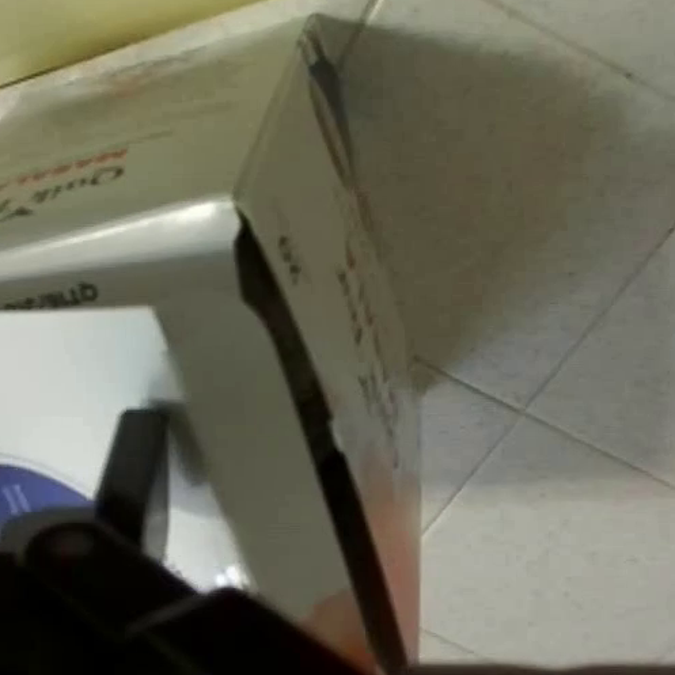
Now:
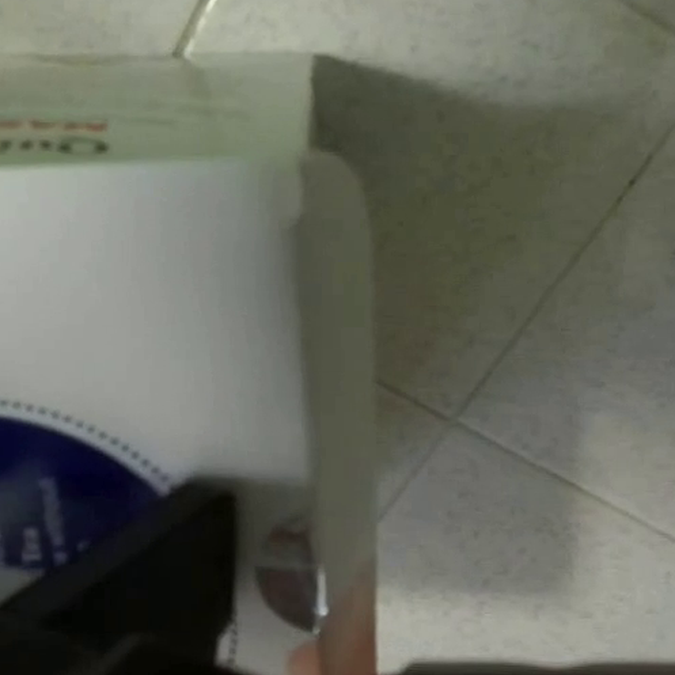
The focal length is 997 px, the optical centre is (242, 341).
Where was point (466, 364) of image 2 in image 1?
[533, 369]
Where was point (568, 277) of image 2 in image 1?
[617, 303]
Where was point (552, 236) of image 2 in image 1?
[603, 273]
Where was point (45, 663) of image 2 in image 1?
on the gripper
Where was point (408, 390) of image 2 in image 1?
[485, 388]
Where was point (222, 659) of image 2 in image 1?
on the gripper
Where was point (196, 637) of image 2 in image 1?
on the gripper
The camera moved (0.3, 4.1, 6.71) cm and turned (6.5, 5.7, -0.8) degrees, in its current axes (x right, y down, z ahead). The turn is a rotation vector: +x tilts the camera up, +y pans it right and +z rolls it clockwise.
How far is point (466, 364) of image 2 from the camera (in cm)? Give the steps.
Match in image 1: (533, 369)
Lens distortion: small
Without the rotation = (533, 369) rotated by (-6.5, -5.7, 0.8) degrees = (429, 484)
Parallax in y = 484 - 364 = 120 px
Pixels from centre = 484 - 341 = 143 px
Depth = (focal length × move down - pixels from centre × move ahead) / parallax = (997 × 4.1 - 143 × 6.71) / 120 = (4087.7 - 959.53) / 120 = 3128.17 / 120 = 26.1 cm
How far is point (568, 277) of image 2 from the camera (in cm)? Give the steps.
Match in image 1: (617, 303)
Lens distortion: small
Without the rotation = (617, 303) rotated by (-6.5, -5.7, 0.8) degrees = (508, 420)
Parallax in y = 420 - 277 = 143 px
Pixels from centre = 420 - 341 = 79 px
Depth = (focal length × move down - pixels from centre × move ahead) / parallax = (997 × 4.1 - 79 × 6.71) / 143 = (4087.7 - 530.09) / 143 = 3557.61 / 143 = 24.9 cm
